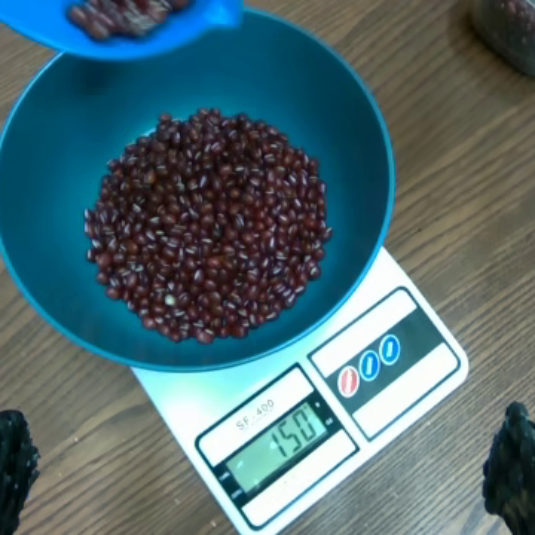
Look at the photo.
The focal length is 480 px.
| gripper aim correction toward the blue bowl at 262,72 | 0.003 metres left, 0.054 metres up |
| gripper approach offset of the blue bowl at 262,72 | 0.197 metres |
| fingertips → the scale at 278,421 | 0.165 metres |
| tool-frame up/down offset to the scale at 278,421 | 0.111 metres down |
